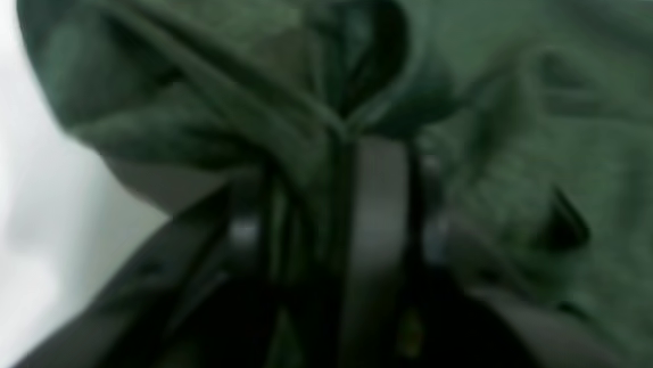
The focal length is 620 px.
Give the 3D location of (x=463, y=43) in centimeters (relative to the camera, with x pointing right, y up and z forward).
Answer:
(4.2, 4.3, 19.3)

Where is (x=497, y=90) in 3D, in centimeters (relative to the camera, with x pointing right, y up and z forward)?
(5.3, 2.9, 19.2)

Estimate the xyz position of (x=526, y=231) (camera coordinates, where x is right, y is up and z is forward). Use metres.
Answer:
(0.060, -0.014, 0.185)

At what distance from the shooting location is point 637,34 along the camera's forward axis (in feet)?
0.698

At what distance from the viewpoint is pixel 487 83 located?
193 mm

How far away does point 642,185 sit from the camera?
200mm

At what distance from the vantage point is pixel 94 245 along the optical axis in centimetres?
16.4

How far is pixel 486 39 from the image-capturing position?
196 mm

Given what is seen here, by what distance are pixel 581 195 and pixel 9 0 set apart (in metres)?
0.171

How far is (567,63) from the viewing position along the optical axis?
0.201 m

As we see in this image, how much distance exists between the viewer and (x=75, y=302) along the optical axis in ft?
0.532

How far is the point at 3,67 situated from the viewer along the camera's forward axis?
0.158 metres

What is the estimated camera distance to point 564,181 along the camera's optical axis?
0.625ft
